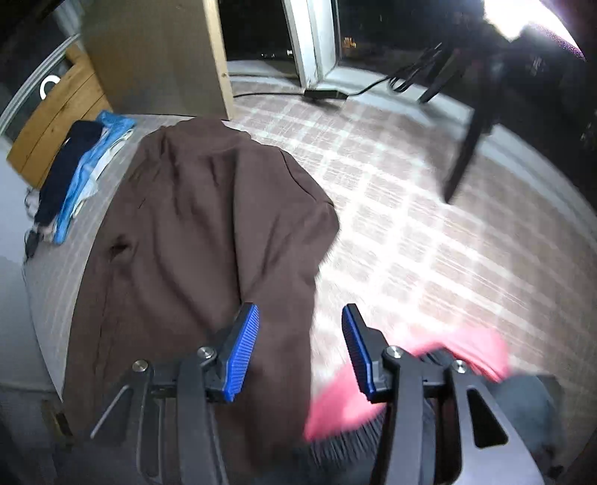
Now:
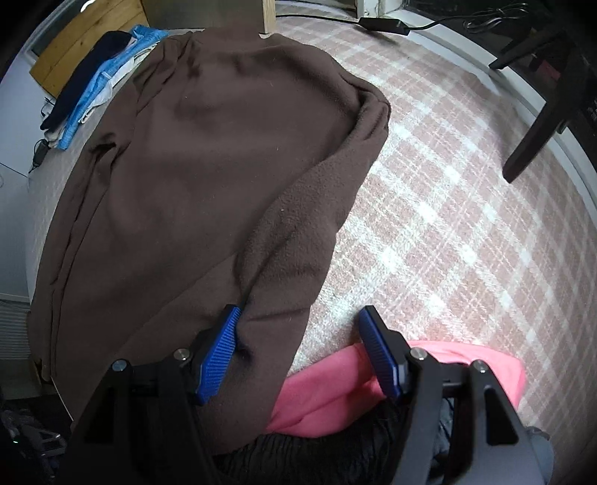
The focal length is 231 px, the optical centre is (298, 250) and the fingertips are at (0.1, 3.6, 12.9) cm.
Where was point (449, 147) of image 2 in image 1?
[394, 196]
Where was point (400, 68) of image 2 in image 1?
[345, 135]
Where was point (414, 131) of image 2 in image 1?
[365, 192]
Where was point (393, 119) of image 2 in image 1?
[349, 187]
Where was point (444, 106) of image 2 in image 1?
[385, 160]
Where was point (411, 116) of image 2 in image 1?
[362, 180]
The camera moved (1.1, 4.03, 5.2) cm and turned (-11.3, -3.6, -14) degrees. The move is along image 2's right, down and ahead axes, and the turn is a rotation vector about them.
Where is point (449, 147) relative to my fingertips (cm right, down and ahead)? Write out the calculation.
Same point in image 1: (394, 196)
Lens distortion: too large to triangulate
Depth ≈ 13.4 cm
Right of the camera ≈ 11.4 cm
Down from the camera ≈ -7.8 cm
From the fingertips = (right, down, depth) − fingertips = (11.4, -7.8, 13.4) − (0.1, 3.6, 12.9) = (11.3, -11.4, 0.5) cm
Would the fingertips close on that exact spot? no
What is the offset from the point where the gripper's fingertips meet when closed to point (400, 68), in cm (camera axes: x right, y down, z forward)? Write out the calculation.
Same point in image 1: (345, 135)
Lens distortion: too large to triangulate
Depth ≈ 15.6 cm
Right of the camera ≈ 9.9 cm
Down from the camera ≈ -17.8 cm
From the fingertips = (right, down, depth) − fingertips = (9.9, -17.8, 15.6) − (0.1, 3.6, 12.9) = (9.8, -21.4, 2.7) cm
Would the fingertips close on that exact spot? no
